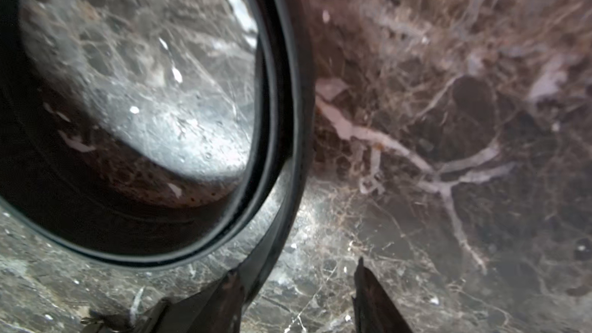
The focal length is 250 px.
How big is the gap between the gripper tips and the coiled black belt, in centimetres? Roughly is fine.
14 centimeters

